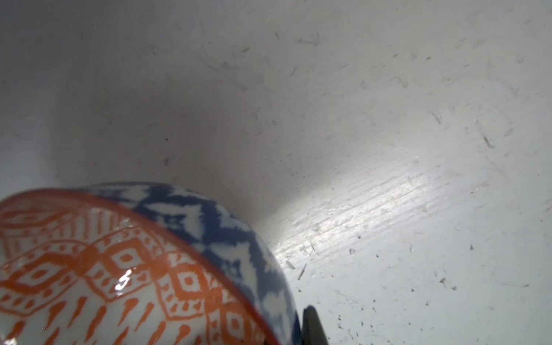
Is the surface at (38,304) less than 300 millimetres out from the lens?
Yes

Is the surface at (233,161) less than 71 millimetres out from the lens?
No

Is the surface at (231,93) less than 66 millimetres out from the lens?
No

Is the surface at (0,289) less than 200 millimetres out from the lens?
Yes

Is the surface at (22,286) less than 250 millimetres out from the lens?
Yes

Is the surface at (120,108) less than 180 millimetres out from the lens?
Yes

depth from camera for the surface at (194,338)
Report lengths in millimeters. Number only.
124

